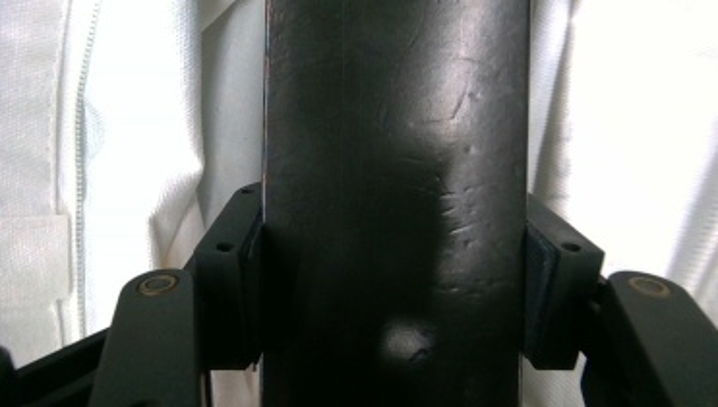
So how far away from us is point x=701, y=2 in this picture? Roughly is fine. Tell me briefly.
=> 11 centimeters from the camera.
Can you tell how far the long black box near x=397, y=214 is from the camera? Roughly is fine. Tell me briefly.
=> Estimated at 8 centimeters.
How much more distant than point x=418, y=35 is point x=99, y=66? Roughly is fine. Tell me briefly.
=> About 4 centimeters further away.
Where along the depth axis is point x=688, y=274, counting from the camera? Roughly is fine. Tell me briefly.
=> Approximately 11 centimeters.
